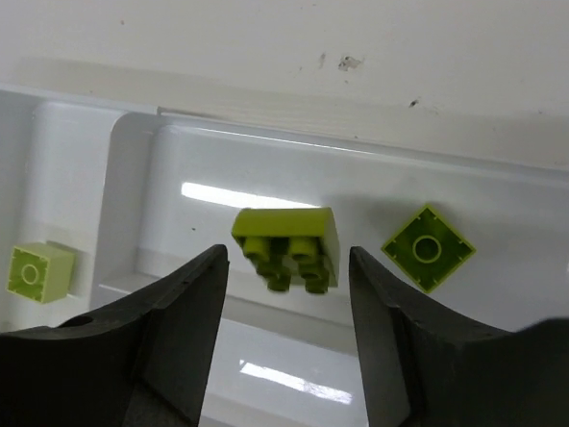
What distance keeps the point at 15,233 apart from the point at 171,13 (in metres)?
0.19

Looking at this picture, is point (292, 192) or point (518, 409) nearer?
point (518, 409)

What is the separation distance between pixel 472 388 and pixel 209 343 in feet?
0.31

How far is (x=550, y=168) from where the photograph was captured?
6.94 inches

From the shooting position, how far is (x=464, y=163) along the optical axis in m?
0.19

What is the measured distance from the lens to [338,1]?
8.09 inches

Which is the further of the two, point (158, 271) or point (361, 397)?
point (158, 271)

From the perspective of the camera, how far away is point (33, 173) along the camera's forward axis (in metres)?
0.27

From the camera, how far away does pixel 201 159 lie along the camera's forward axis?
0.760 ft

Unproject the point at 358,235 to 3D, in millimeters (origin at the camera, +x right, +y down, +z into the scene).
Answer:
(41, 12, 206)

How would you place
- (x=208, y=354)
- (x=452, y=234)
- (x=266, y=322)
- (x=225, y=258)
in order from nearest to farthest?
(x=208, y=354) < (x=225, y=258) < (x=452, y=234) < (x=266, y=322)

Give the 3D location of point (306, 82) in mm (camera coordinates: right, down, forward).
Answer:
(12, -75, 213)

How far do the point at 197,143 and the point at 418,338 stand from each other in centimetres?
19.6

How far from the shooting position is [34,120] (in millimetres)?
268

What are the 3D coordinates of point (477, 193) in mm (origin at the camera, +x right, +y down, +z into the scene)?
(99, -10, 188)

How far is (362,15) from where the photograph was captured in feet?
0.66

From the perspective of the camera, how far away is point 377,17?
20.0 centimetres

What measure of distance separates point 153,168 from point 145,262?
0.06 m

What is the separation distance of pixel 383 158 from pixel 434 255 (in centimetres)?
5.8

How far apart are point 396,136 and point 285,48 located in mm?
82

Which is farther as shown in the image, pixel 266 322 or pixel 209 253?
pixel 266 322

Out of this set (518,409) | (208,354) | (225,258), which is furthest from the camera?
(225,258)

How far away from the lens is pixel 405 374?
2.70 inches
